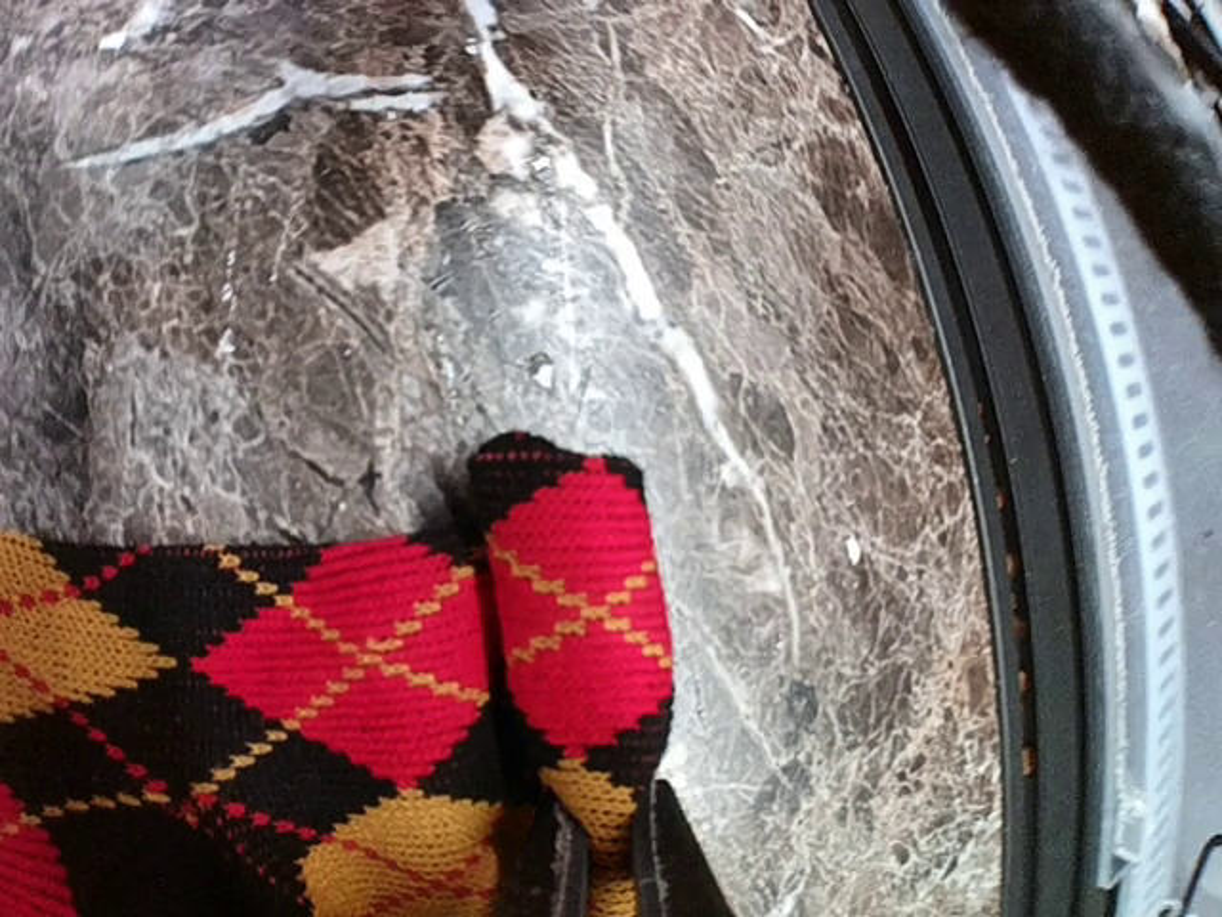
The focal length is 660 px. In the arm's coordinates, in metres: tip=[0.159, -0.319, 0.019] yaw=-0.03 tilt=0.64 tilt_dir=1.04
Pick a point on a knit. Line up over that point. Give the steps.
Knit: at (249, 730)
Where the gripper would land: (610, 808)
Offset right in the picture ≈ -0.052 m
Offset up in the picture ≈ 0.015 m
Picture right, in the arm's axes = (cos(yaw), sin(yaw)) = (cos(-0.03), sin(-0.03)) = (1.000, -0.030)
Picture up, in the arm's axes = (-sin(yaw), cos(yaw)) = (0.030, 1.000)
Move = offset right * picture right + offset up * picture up = -0.052 * (1.000, -0.030) + 0.015 * (0.030, 1.000) = (-0.052, 0.017) m
New position = tip + move = (0.159, -0.319) + (-0.052, 0.017) = (0.107, -0.302) m
Distance to move = sqrt((-0.052)^2 + 0.017^2) = 0.055 m
Already lined up (within 0.02 m)? 0.055 >= 0.02, so no
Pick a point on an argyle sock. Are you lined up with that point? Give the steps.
Argyle sock: at (566, 520)
Where the gripper would land: (610, 808)
Offset right in the picture ≈ -0.010 m
Offset up in the picture ≈ 0.044 m
Picture right, in the arm's axes = (cos(yaw), sin(yaw)) = (cos(-0.03), sin(-0.03)) = (1.000, -0.030)
Picture up, in the arm's axes = (-sin(yaw), cos(yaw)) = (0.030, 1.000)
Move = offset right * picture right + offset up * picture up = -0.010 * (1.000, -0.030) + 0.044 * (0.030, 1.000) = (-0.009, 0.044) m
New position = tip + move = (0.159, -0.319) + (-0.009, 0.044) = (0.150, -0.275) m
Distance to move = sqrt((-0.009)^2 + 0.044^2) = 0.045 m
Lined up (within 0.02 m)? 0.045 >= 0.02, so no
